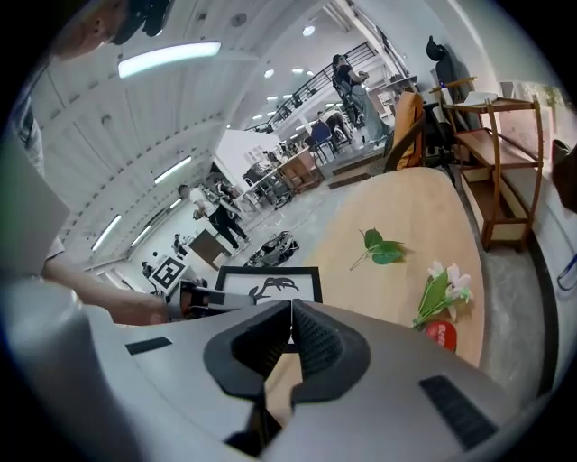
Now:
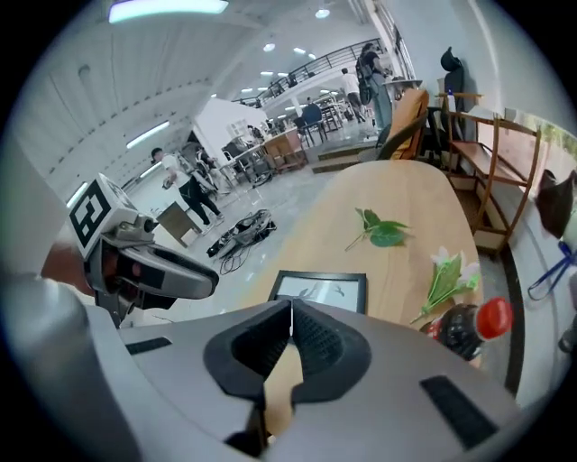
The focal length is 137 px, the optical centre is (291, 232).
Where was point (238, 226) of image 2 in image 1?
[264, 248]
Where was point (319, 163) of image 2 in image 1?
[334, 178]
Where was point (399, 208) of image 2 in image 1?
[401, 224]
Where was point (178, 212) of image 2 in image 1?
[208, 239]
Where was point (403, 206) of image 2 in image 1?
[405, 220]
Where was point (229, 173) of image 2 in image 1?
[252, 198]
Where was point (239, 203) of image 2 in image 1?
[264, 225]
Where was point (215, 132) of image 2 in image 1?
[235, 161]
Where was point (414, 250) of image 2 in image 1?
[412, 265]
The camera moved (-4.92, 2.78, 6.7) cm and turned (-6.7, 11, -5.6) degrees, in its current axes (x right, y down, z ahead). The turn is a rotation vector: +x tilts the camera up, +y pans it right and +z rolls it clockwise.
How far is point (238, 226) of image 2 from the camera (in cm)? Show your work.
Match in image 1: (264, 248)
Lens distortion: small
Corrected for the turn = (264, 248) rotated by (6.7, -11, 5.6) degrees = (235, 228)
Disparity in x = 235 - 238 = -3 px, too small to triangulate
Estimated depth ~ 150.1 cm
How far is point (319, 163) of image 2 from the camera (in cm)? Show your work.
Match in image 1: (334, 178)
Lens distortion: small
Corrected for the turn = (334, 178) rotated by (6.7, -11, 5.6) degrees = (314, 165)
Disparity in x = 314 - 319 = -5 px, too small to triangulate
Estimated depth ~ 206.5 cm
